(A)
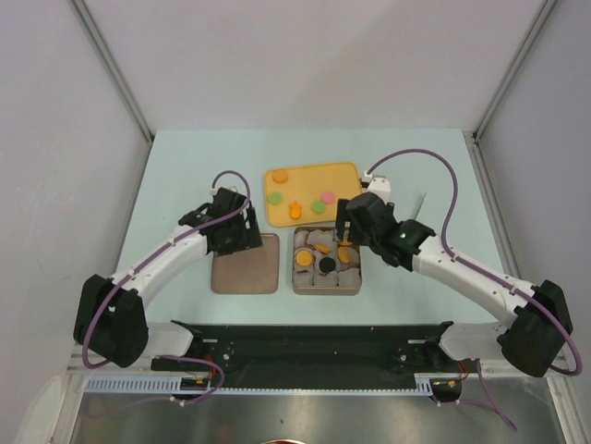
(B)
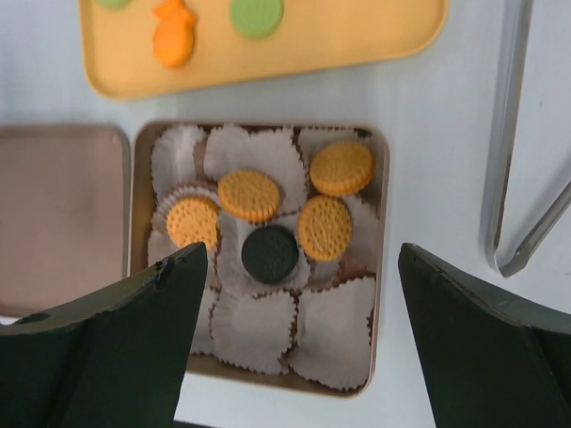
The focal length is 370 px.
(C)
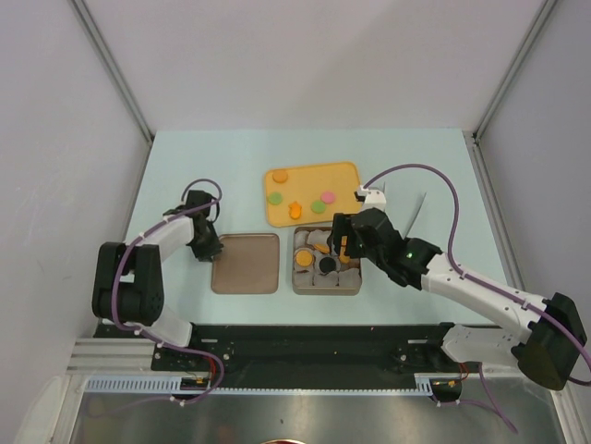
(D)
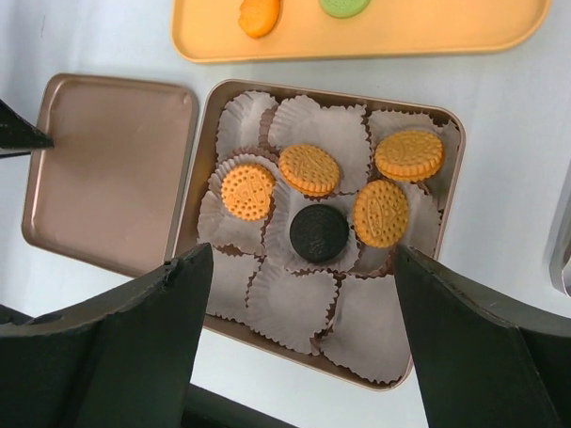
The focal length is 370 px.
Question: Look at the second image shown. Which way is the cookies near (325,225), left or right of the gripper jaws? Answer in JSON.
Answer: {"result": "right"}

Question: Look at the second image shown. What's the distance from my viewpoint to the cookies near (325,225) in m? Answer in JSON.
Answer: {"result_m": 0.268}

